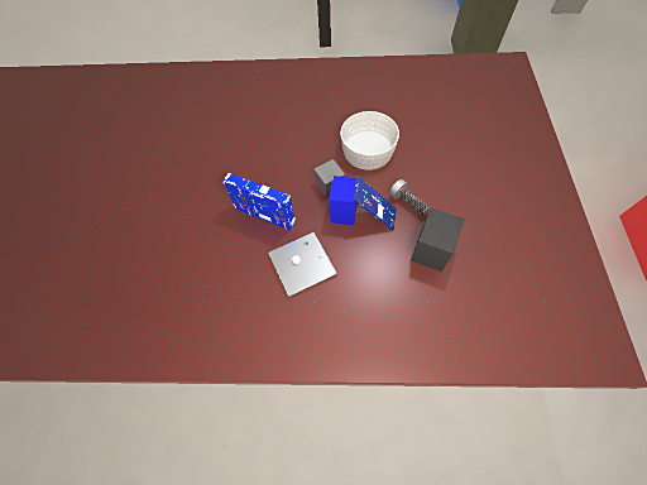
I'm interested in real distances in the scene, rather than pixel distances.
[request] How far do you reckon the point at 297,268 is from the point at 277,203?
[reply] 119 mm
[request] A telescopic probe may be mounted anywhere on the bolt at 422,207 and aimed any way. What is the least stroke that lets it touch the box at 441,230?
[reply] 22 mm
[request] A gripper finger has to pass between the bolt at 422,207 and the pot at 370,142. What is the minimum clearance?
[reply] 57 mm
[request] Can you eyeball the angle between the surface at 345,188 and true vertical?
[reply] 90°
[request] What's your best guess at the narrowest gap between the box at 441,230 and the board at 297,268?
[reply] 134 mm
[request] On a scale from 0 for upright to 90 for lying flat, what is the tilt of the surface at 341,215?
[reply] 0°
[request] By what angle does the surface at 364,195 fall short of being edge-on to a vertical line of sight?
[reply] 42°
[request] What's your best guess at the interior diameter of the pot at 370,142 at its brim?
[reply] 110 mm
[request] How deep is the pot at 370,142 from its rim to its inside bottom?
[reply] 49 mm
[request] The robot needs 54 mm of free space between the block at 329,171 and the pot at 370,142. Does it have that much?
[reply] Nope
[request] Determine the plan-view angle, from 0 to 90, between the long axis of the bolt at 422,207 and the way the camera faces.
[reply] 38°
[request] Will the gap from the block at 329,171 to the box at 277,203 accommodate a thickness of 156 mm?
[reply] Nope
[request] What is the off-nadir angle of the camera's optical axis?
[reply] 27°
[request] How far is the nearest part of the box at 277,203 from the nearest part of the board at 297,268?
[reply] 26 mm
